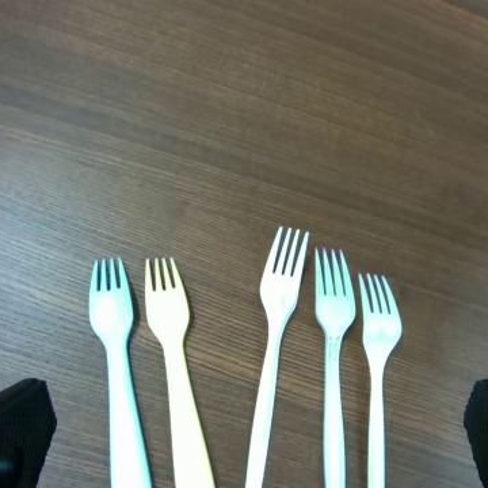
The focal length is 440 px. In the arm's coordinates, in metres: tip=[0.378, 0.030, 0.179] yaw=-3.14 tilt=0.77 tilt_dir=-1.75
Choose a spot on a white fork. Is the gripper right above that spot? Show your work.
White fork: pixel (110, 309)
Going straight down, the gripper lands at: (207, 388)
Offset right in the picture ~ -0.063 m
Offset up in the picture ~ 0.045 m
Picture right, in the arm's axes = (cos(yaw), sin(yaw)) = (cos(-3.14), sin(-3.14)) = (-1.000, -0.002)
Picture up, in the arm's axes = (-sin(yaw), cos(yaw)) = (0.002, -1.000)
Move = offset right * picture right + offset up * picture up = -0.063 * (-1.000, -0.002) + 0.045 * (0.002, -1.000) = (0.063, -0.045) m
Target = tip + move = (0.378, 0.030) + (0.063, -0.045) = (0.441, -0.015) m
Distance to move = sqrt(0.063**2 + (-0.045)**2) = 0.077 m
Lined up (within 0.02 m)? 0.077 >= 0.02, so no
